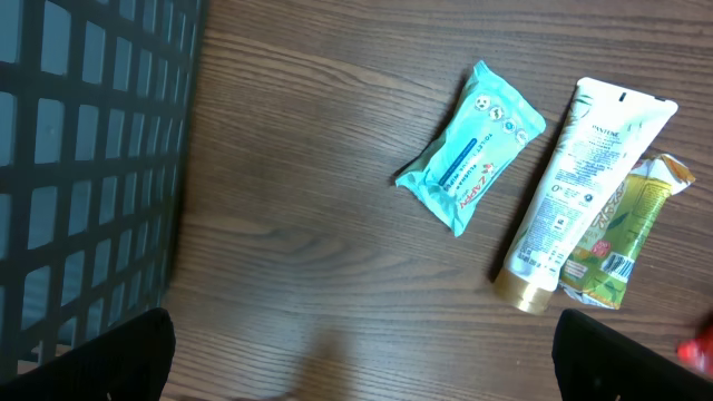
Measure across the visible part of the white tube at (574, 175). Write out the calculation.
Actual size ≈ 21.0 cm
Endpoints: (498, 292), (631, 90)
Apparent size = √((631 - 498)² + (292 - 90)²) = 242 px
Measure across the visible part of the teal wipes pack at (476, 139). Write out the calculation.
Actual size ≈ 12.3 cm
Endpoints: (425, 204), (515, 90)
Apparent size = √((515 - 425)² + (204 - 90)²) = 145 px
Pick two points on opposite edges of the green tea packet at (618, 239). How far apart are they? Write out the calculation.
Actual size ≈ 13.9 cm
Endpoints: (583, 301), (668, 155)
Apparent size = √((668 - 583)² + (301 - 155)²) = 169 px
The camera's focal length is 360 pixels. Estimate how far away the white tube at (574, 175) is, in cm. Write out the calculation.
Distance = focal length · actual size / apparent size = 360 · 21.0 / 242 = 31.2 cm
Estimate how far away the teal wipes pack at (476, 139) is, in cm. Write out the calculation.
Distance = focal length · actual size / apparent size = 360 · 12.3 / 145 = 30.5 cm
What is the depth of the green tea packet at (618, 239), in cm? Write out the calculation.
Distance = focal length · actual size / apparent size = 360 · 13.9 / 169 = 29.6 cm
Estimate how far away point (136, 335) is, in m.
0.080
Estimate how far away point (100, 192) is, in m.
0.192
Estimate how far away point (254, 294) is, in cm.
36.0
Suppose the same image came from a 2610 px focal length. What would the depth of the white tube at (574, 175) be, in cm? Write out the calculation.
Distance = focal length · actual size / apparent size = 2610 · 21.0 / 242 = 226.5 cm
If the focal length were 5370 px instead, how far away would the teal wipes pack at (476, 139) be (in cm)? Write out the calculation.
Distance = focal length · actual size / apparent size = 5370 · 12.3 / 145 = 455.5 cm
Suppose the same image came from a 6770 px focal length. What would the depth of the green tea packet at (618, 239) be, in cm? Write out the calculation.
Distance = focal length · actual size / apparent size = 6770 · 13.9 / 169 = 556.8 cm
